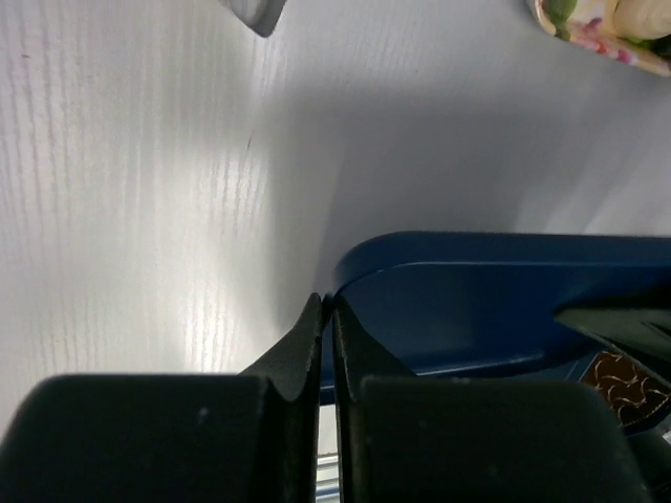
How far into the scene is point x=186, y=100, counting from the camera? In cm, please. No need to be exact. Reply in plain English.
Looks like 17 centimetres.
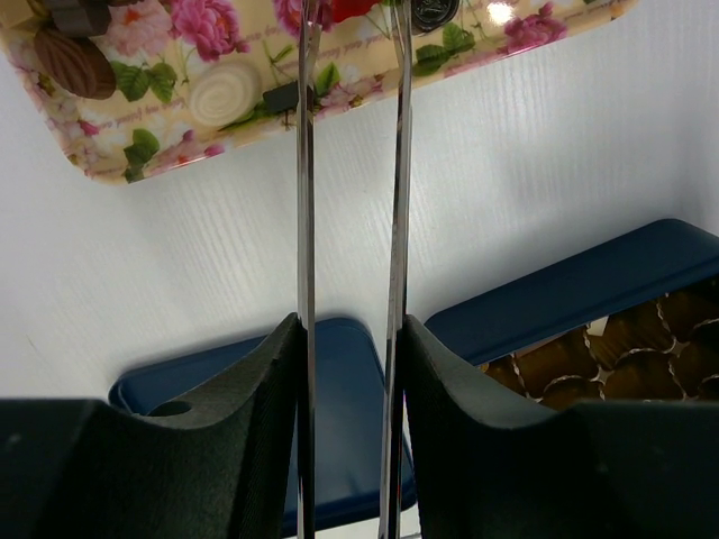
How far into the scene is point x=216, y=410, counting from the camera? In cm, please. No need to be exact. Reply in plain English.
Looks like 7 centimetres.
